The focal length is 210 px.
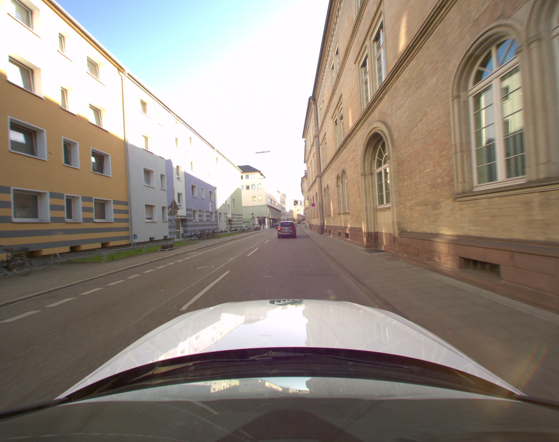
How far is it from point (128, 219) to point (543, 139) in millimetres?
18025

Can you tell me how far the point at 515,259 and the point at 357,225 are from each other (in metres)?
7.80

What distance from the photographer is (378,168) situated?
9174 mm

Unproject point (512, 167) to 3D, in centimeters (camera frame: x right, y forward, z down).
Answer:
(1033, 943, -232)

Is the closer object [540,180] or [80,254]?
[540,180]

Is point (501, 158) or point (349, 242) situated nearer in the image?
point (501, 158)

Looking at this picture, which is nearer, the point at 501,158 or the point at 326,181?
the point at 501,158

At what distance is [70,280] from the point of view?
21.3ft

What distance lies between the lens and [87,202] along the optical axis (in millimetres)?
11279

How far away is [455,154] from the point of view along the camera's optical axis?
14.6 ft

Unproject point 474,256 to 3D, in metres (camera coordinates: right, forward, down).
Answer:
(3.68, 4.03, 0.71)

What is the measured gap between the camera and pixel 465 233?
4.31 meters

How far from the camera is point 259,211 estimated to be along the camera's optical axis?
5651 cm

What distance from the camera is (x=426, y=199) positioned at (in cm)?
545

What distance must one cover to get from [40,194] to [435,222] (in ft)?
50.3

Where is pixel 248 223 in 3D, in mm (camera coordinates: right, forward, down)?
(-9457, 57091, 901)

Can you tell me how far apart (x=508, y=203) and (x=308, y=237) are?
1631cm

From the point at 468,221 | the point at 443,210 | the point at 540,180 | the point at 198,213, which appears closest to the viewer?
the point at 540,180

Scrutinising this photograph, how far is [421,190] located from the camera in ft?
18.5

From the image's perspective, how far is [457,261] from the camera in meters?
4.48

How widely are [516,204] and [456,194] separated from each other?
3.91ft

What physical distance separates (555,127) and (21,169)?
1561cm

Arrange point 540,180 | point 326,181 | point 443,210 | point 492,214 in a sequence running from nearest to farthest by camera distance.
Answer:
1. point 540,180
2. point 492,214
3. point 443,210
4. point 326,181
